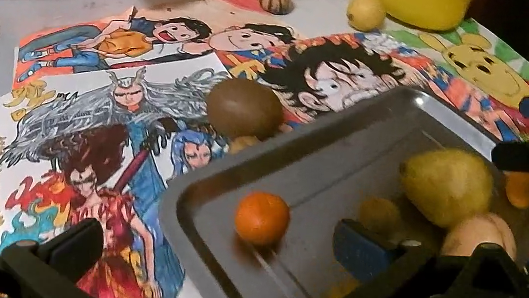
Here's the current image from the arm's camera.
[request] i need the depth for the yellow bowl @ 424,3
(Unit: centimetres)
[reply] 46.9 centimetres
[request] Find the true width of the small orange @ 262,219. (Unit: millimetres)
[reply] 32 millimetres
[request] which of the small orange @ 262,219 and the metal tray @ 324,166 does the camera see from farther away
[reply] The metal tray
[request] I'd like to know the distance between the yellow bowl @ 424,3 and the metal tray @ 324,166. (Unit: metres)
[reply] 0.381 metres
